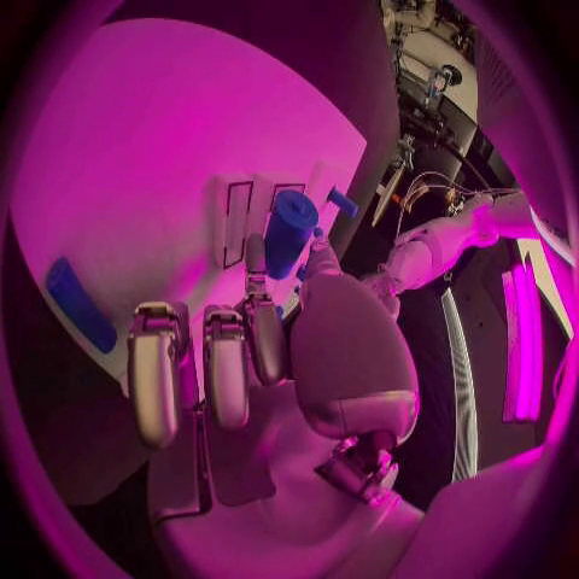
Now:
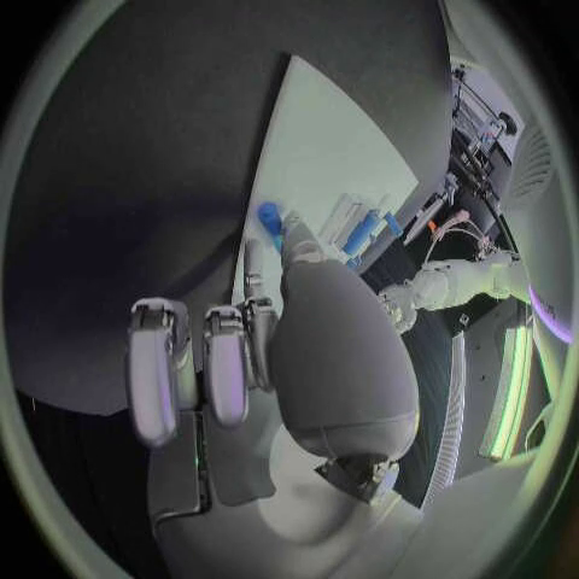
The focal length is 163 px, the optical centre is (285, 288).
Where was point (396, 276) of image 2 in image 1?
[369, 263]
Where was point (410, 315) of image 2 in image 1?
[392, 306]
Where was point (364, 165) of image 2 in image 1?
[235, 113]
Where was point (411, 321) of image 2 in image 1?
[395, 313]
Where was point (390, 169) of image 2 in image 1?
[305, 116]
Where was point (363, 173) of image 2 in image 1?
[241, 127]
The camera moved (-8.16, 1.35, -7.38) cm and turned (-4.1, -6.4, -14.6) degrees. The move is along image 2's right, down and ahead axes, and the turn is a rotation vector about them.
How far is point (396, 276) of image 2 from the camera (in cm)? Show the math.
Same point in image 1: (369, 263)
Lens distortion: too large to triangulate
Depth by eye ~ 161.0 cm
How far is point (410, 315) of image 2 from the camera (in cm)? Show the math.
Same point in image 1: (392, 306)
Lens distortion: too large to triangulate
Depth by eye ~ 35.0 cm
